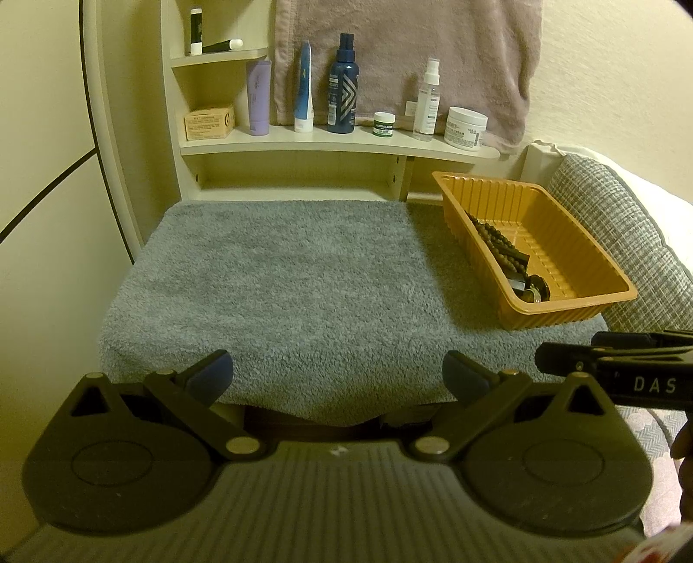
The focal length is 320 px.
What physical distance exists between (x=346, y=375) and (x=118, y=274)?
486 mm

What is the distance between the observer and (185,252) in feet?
1.169

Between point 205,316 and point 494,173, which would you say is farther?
point 494,173

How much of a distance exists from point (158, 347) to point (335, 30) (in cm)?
45.0

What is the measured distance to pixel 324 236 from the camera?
39.6cm

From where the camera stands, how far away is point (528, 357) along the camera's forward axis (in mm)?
277

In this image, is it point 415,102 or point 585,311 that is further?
point 415,102

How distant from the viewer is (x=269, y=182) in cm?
51.0

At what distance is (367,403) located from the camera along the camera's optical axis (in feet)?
0.906

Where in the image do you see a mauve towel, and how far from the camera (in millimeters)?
(412, 56), 388 millimeters

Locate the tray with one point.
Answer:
(563, 242)

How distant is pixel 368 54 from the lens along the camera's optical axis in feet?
1.267

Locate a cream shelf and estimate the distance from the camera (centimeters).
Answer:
(329, 142), 40.2 centimeters

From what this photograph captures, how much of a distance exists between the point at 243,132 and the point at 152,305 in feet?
0.921

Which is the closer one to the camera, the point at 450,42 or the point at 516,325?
the point at 516,325

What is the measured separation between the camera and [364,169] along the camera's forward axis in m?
0.527

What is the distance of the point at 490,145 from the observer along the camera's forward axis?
1.560ft

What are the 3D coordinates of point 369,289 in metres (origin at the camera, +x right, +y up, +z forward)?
(0.031, -0.016, 0.331)

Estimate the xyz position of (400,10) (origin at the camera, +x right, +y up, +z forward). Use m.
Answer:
(0.088, 0.371, 0.337)

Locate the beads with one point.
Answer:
(498,242)

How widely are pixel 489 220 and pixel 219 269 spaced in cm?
39.1
